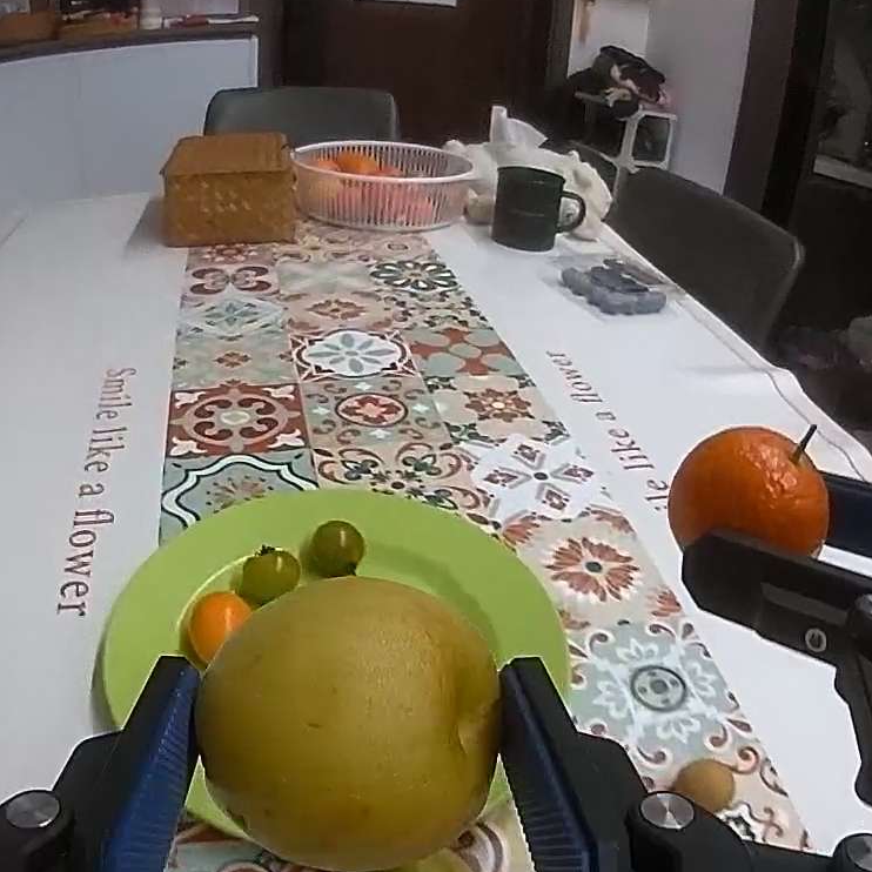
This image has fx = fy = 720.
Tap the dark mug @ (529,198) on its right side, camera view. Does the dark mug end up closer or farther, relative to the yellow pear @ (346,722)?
closer
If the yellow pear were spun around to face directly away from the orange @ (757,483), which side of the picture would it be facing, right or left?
left
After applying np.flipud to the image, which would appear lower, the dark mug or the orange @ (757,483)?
the dark mug
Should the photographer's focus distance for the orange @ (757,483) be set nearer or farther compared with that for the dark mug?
nearer
